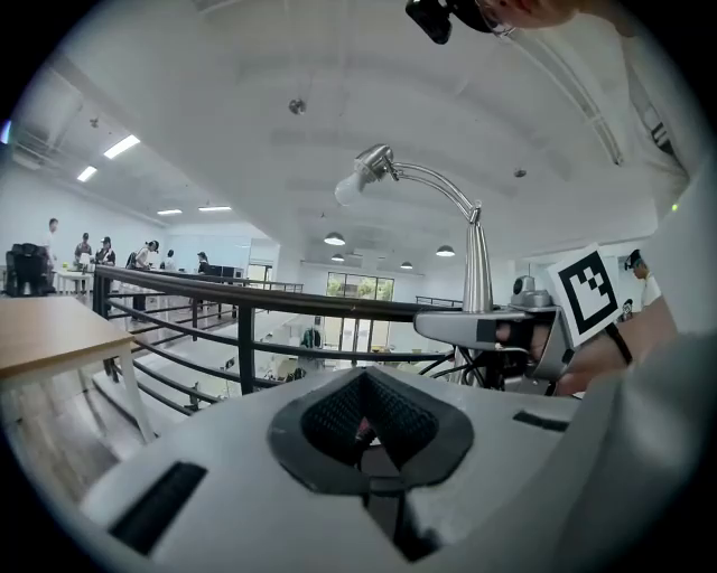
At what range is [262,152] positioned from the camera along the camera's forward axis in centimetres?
248.5

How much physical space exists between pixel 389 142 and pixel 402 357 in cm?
348.9

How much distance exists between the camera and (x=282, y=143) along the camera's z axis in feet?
8.408

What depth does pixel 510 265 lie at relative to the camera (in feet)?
12.703

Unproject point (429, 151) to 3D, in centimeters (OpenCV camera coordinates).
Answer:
(131.3, -254.4, 257.7)

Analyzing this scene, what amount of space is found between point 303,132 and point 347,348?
855.9cm

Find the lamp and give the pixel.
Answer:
(478, 252)

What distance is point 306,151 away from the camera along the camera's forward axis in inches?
111.61

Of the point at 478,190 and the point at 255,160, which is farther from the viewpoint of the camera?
the point at 478,190

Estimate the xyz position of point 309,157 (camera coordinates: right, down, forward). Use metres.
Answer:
(-1.069, -2.727, 3.001)

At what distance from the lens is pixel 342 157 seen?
3015 mm

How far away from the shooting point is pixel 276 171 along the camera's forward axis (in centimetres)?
323.5

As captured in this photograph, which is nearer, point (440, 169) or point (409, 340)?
point (440, 169)

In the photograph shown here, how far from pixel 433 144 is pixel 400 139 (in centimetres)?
60.0

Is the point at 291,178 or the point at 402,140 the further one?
the point at 291,178

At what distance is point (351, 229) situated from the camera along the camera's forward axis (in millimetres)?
6377

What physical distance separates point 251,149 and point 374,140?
2208 mm

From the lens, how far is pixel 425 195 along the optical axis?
12.720 feet
